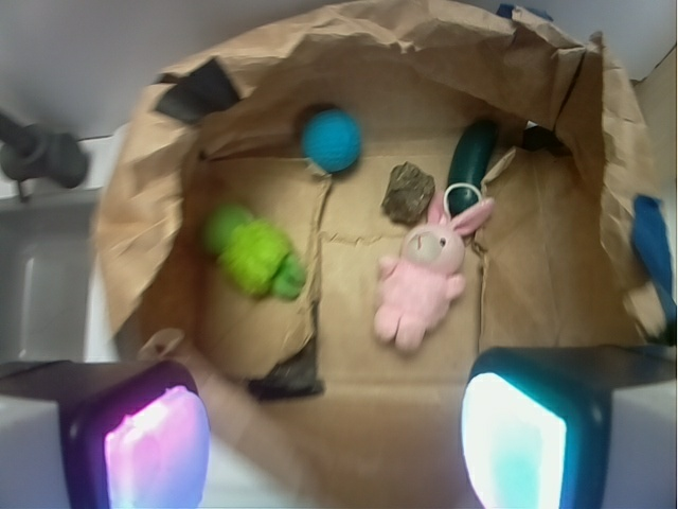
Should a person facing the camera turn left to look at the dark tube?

yes

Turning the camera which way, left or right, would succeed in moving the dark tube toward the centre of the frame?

right

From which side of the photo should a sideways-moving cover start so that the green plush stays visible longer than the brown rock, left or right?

right

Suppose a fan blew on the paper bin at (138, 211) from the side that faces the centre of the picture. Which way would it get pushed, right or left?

left

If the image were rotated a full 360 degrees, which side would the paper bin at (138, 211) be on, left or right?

left

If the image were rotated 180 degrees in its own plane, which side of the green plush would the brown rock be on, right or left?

left

